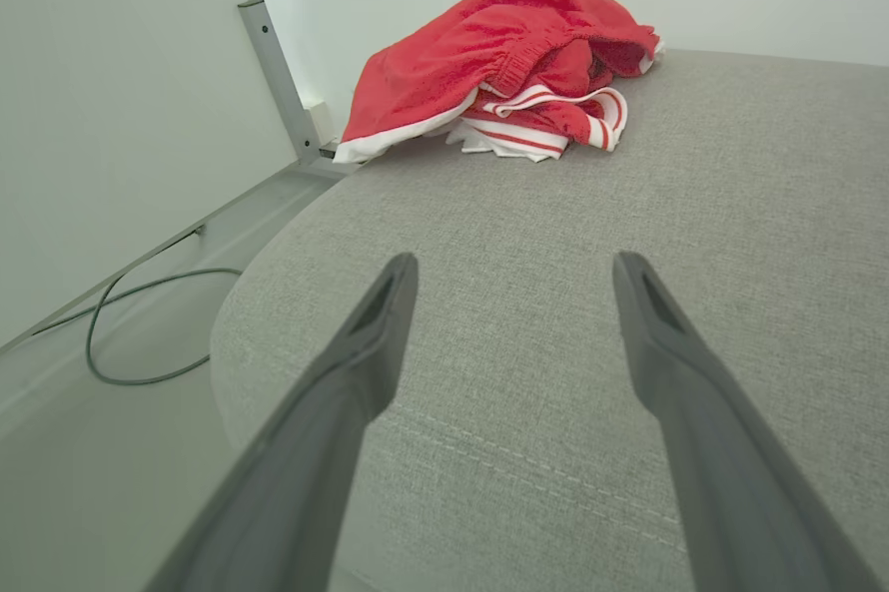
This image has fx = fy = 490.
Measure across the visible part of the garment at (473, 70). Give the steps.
Actual span ~ 25.4 cm
Edges: (363, 72), (647, 68)
Span in pixels = sqrt((647 - 363)**2 + (72 - 68)**2) = 284 px
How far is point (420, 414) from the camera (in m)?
0.221
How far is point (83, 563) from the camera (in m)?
0.491
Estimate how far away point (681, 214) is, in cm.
27.9
